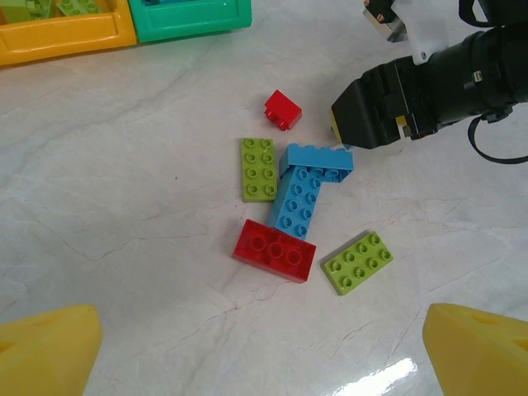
Sideways move to line up with the long blue brick @ 294,205, please. Reply in plain English.
It's 3.0 cm right.
Sideways move to line up with the orange container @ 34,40, please. Reply in plain English.
It's 19.2 cm left.
Sideways move to line up with the red lego @ 265,247, please. Reply in plain English.
It's 0.5 cm right.
How far to go forward till I'm level with the orange container? Reply in plain English.
23.8 cm in the pointing direction.
Would the gripper still be short of the red lego @ 265,247 after advancing 20 cm in the direction it points?
Nope
